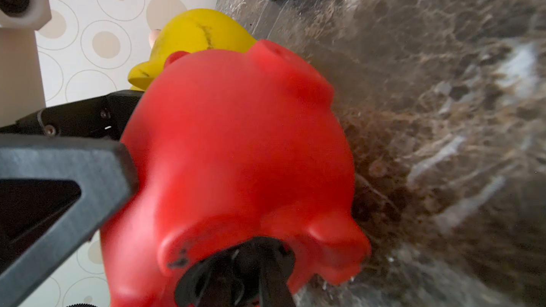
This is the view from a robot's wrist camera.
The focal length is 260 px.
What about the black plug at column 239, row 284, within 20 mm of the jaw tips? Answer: Yes
